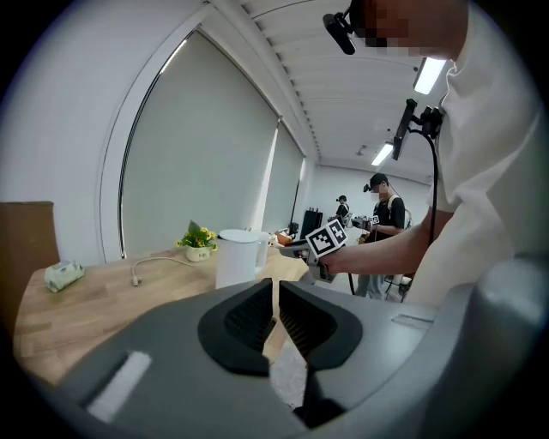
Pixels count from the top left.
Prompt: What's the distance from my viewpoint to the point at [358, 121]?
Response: Looks like 2.03m.

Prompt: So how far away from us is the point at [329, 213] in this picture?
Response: Close to 4.24m.

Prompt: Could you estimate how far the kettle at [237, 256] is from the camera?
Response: Around 0.38m.

